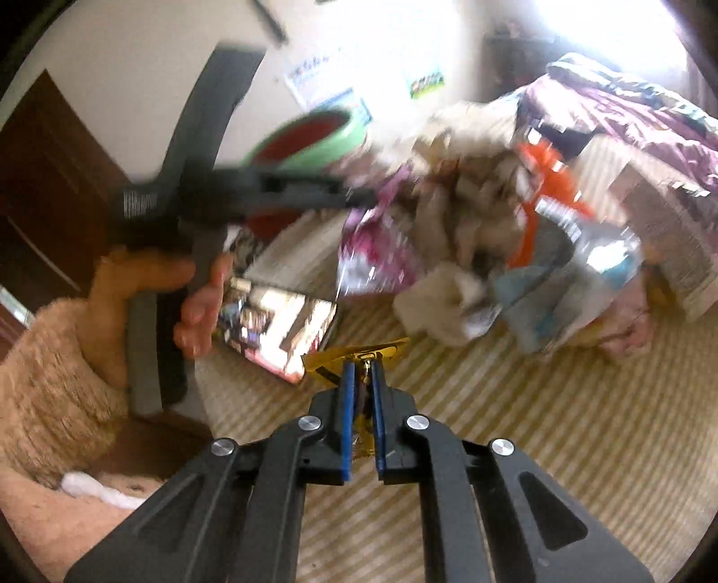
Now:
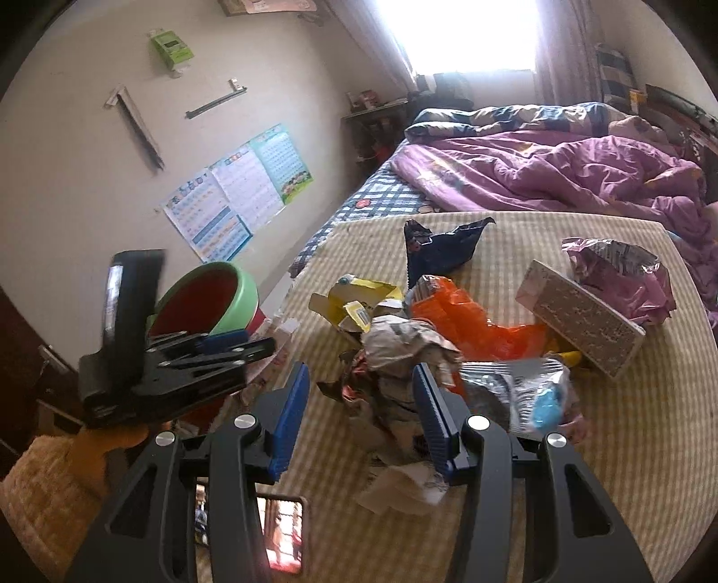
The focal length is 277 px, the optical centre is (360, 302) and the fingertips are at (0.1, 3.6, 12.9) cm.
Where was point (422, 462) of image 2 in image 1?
[475, 276]
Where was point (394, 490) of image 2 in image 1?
[436, 305]
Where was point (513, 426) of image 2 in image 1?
[576, 260]
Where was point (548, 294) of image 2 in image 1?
[637, 194]
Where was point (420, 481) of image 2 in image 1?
[466, 298]
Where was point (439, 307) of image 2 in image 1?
[532, 156]
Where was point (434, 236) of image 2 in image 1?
[544, 124]
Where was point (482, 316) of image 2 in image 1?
[571, 187]
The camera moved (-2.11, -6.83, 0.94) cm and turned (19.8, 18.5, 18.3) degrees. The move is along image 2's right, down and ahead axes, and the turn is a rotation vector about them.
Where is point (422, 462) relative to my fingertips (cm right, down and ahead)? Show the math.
In image 1: (475, 276)
Lens distortion: too large to triangulate
Depth by eye ≈ 14.0 cm
Right of the camera ≈ 3.7 cm
Down from the camera ≈ 9.4 cm
Offset = (right, down, depth) − fingertips = (3.7, 9.4, 14.0) − (0.1, 3.6, 12.9) = (3.6, 5.8, 1.1) cm
Would the fingertips close on that exact spot? no
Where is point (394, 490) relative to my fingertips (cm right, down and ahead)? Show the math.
In image 1: (436, 305)
Lens distortion: too large to triangulate
Depth by eye ≈ 13.7 cm
Right of the camera ≈ 2.0 cm
Down from the camera ≈ 11.2 cm
Offset = (right, down, depth) − fingertips = (2.0, 11.2, 13.7) − (0.1, 3.6, 12.9) = (1.9, 7.6, 0.8) cm
Would the fingertips close on that exact spot? no
